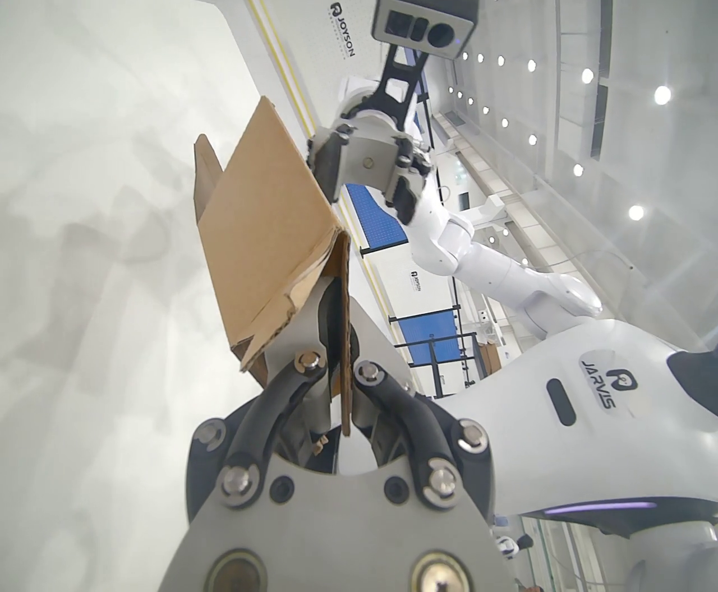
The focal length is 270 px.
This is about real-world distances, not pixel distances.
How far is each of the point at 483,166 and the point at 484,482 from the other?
727.9 centimetres

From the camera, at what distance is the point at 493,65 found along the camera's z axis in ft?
16.447

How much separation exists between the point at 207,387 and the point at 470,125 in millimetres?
7800

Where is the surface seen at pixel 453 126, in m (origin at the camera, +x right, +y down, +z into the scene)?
(2.623, -4.135, 6.200)

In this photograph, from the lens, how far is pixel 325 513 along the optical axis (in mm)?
53

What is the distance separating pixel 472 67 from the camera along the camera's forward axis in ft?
18.305

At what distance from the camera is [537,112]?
446.0 cm

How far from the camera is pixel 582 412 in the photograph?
333 millimetres

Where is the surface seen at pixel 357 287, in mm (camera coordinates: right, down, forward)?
(162, -158, 3151)

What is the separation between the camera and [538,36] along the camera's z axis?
12.453 feet

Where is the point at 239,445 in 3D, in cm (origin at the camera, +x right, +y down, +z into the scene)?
(-2.5, 3.5, 6.4)

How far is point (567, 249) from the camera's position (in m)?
4.723

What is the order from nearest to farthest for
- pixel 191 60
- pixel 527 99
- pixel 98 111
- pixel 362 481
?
pixel 362 481 → pixel 98 111 → pixel 191 60 → pixel 527 99

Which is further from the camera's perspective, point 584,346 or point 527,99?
point 527,99

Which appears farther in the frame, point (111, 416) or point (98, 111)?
point (98, 111)

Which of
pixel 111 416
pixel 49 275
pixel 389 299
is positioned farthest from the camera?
pixel 389 299

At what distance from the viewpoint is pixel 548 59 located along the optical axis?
12.509ft

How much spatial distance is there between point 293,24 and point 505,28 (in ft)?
15.456

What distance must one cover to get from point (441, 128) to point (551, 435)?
7.326 metres

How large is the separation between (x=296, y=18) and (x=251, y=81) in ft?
8.401

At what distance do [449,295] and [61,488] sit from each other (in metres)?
4.083

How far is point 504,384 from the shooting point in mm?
455
